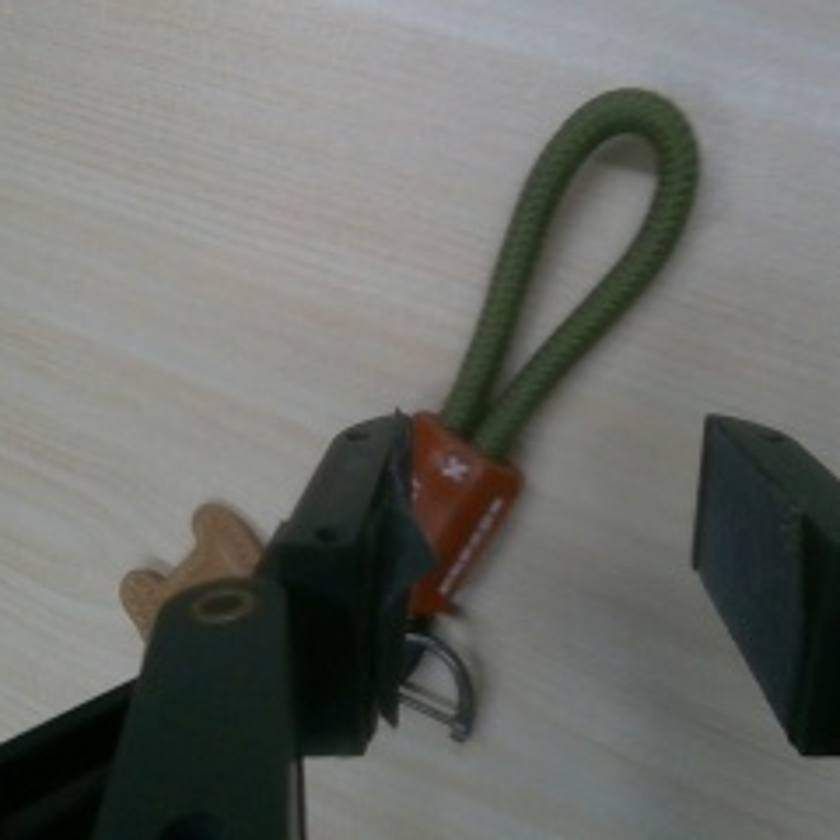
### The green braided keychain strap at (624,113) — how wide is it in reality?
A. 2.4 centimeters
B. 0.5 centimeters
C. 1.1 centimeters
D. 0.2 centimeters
A

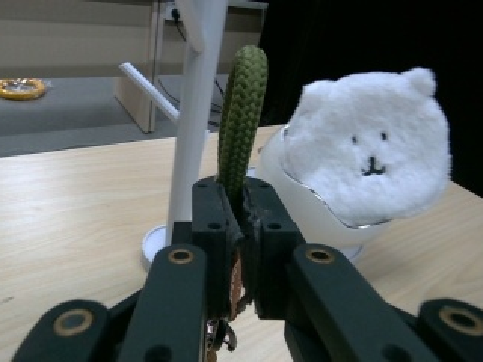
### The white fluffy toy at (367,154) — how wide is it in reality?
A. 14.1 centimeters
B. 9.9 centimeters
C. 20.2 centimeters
A

